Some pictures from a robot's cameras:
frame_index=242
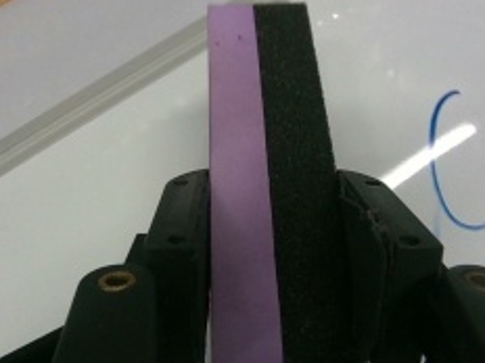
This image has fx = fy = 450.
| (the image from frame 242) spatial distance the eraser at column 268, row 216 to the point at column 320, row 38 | 11.5cm. |
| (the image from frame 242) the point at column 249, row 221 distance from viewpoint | 9.5cm. |
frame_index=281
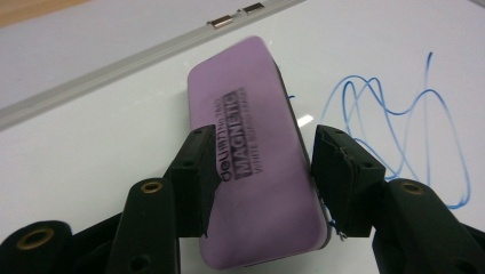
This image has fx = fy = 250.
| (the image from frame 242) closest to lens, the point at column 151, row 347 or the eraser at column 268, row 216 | The point at column 151, row 347. |
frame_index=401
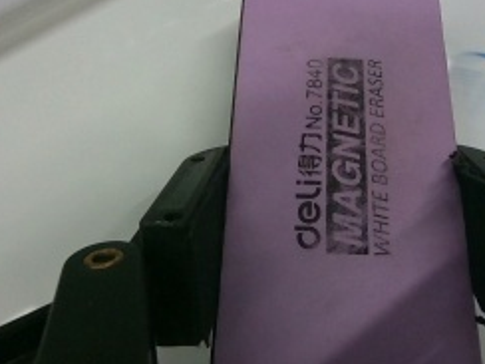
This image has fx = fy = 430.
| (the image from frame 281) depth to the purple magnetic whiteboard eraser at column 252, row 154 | 10.8cm. |
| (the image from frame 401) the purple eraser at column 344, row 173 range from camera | 8.2cm. |
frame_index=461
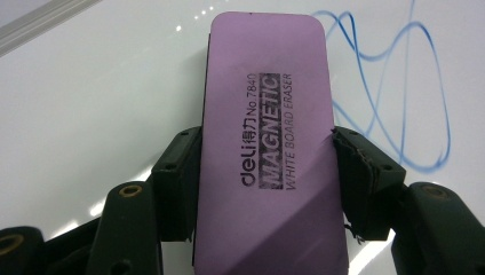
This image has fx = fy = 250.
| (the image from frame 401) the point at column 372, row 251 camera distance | 7.7cm. |
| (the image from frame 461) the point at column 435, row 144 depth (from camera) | 12.2cm. |
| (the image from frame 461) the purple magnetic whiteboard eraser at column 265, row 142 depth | 8.3cm. |
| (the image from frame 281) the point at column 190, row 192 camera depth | 7.6cm. |
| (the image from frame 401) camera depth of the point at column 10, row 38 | 16.0cm. |
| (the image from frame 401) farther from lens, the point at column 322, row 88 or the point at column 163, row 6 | The point at column 163, row 6. |
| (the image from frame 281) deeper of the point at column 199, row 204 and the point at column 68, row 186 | The point at column 68, row 186. |
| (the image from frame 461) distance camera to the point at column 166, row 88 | 13.3cm. |
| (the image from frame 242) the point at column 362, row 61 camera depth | 17.7cm. |
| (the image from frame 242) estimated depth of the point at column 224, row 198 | 9.8cm. |
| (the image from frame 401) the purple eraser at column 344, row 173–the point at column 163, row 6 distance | 10.4cm. |
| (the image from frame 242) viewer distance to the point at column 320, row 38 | 18.6cm. |
